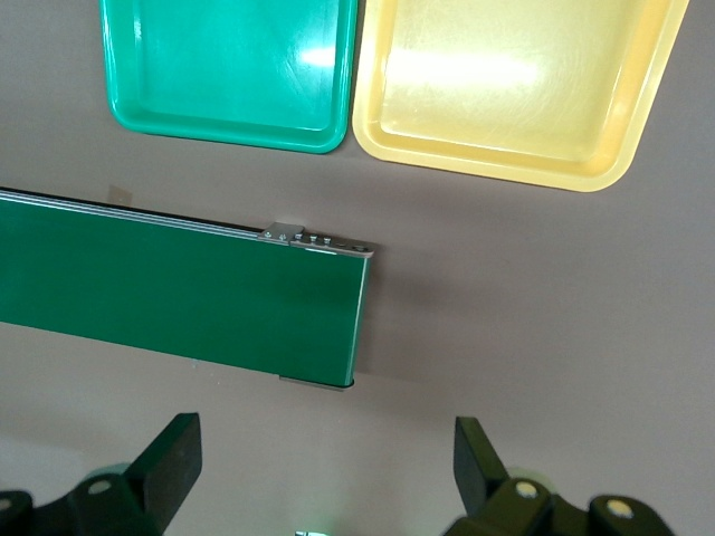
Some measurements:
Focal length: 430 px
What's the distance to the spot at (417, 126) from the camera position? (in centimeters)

Depth: 43.7cm.

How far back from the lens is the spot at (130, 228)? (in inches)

Looks like 17.3in.

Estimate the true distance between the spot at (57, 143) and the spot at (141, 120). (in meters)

It's about 0.127m.

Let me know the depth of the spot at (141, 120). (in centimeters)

Roughly 45.3cm.

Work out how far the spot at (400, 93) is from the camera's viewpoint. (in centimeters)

42.8cm, roughly.

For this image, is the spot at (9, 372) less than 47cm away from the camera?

Nope

